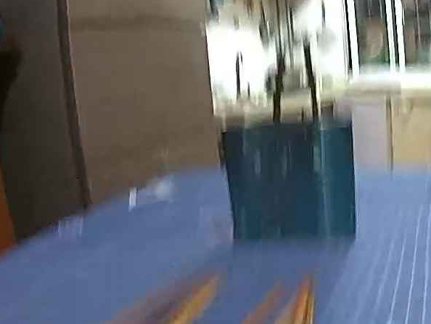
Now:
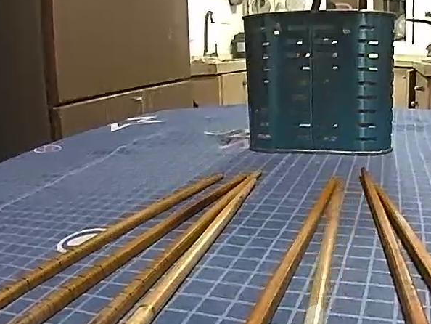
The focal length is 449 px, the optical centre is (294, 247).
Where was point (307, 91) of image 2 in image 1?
[274, 192]
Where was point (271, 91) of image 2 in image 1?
[243, 191]
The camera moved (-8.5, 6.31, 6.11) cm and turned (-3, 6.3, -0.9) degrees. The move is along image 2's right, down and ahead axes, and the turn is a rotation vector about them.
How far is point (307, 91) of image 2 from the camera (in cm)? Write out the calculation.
In image 1: (274, 192)
Lens distortion: too large to triangulate
Estimated depth ≈ 40.9 cm
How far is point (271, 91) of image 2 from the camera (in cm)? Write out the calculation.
In image 1: (243, 191)
Lens distortion: too large to triangulate
Estimated depth ≈ 41.7 cm
